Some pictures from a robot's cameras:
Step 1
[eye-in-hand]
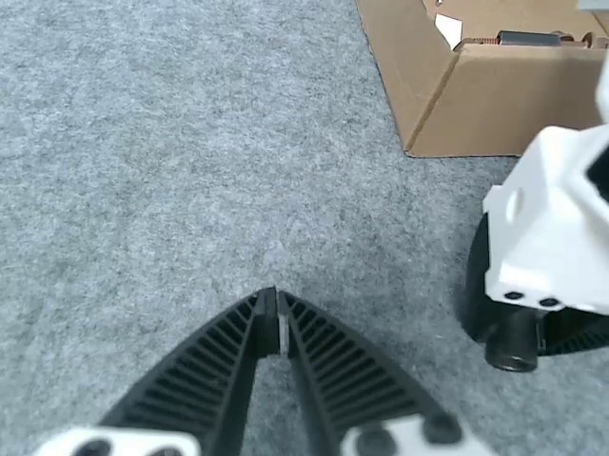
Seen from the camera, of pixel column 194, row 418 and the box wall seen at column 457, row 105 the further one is the box wall seen at column 457, row 105.
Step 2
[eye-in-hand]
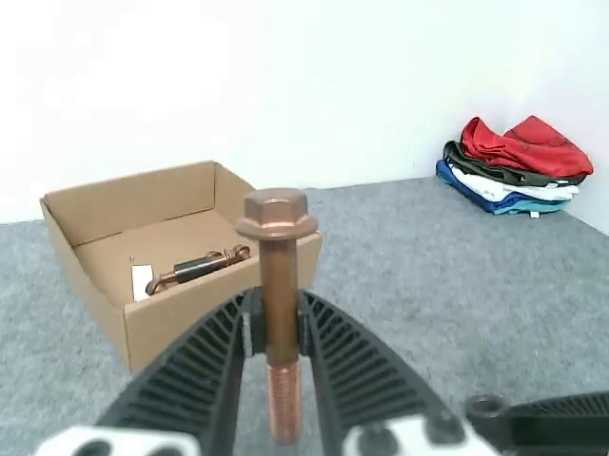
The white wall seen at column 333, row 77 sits fifty-five centimetres from the camera.
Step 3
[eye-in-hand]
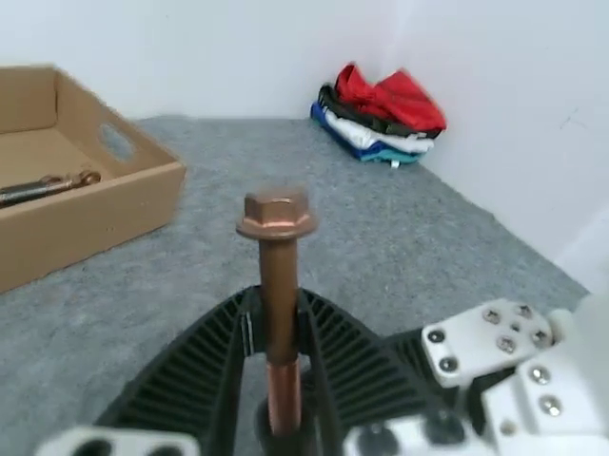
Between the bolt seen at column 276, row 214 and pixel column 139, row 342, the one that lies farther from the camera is pixel column 139, row 342.
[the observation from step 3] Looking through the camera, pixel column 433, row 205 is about fifty-three centimetres away.
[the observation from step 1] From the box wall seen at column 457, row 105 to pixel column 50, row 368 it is eighteen centimetres.
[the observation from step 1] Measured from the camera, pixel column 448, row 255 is eighteen centimetres away.
